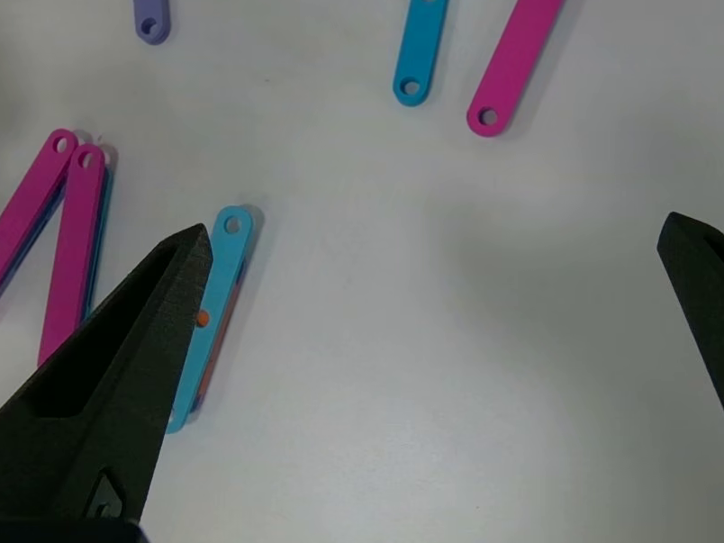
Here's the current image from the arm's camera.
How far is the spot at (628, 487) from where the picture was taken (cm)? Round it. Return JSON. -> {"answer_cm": 25}
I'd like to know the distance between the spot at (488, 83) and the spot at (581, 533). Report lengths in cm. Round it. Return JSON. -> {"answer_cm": 21}
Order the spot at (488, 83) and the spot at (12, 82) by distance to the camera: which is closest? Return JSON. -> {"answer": "spot at (488, 83)"}
